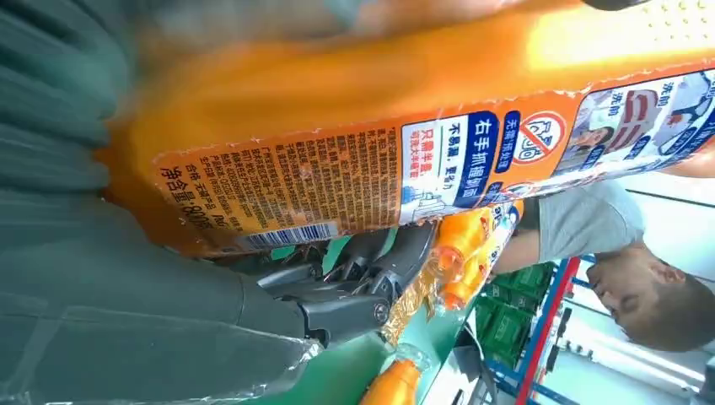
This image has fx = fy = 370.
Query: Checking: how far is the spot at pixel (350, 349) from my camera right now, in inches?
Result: about 18.7 in
